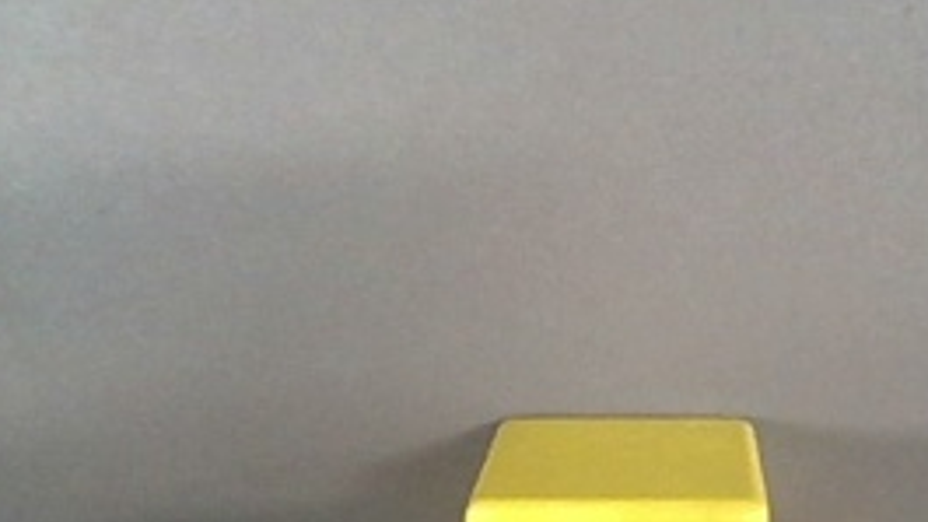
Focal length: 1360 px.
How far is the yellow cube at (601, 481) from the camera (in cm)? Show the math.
Real span ≈ 4.9 cm
Endpoints: (482, 479), (765, 485)
Span in the image = √((765 - 482)² + (485 - 479)²) = 283 px
Distance from the camera = focal length × real span / span in the image = 1360 × 4.9 / 283 = 23.5 cm
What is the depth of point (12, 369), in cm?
26.4
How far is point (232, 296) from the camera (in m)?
0.258
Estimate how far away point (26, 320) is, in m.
0.261
